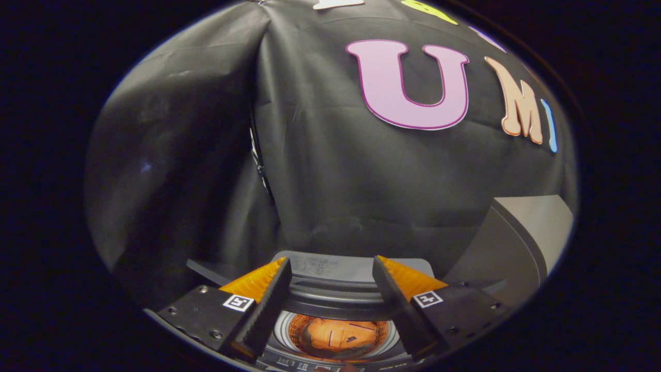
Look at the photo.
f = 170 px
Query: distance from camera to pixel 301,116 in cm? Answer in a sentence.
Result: Pixel 301,116 has a depth from the camera of 25.0 cm.
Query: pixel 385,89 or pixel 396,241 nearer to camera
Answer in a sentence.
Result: Pixel 385,89 and pixel 396,241 differ in depth, and the closer of them is pixel 385,89.
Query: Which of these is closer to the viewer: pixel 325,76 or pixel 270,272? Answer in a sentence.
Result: Checking pixel 325,76 against pixel 270,272, the one with less depth is pixel 270,272.
